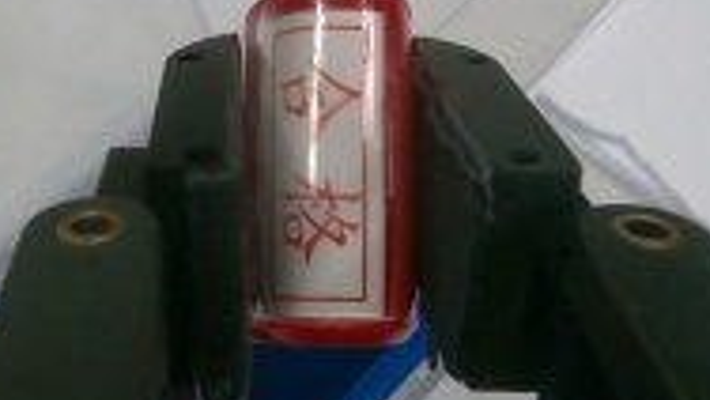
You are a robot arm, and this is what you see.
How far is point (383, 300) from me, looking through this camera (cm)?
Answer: ~10.3 cm
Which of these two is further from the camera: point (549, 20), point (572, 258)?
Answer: point (549, 20)
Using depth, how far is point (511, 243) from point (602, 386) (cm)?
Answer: ~1.6 cm
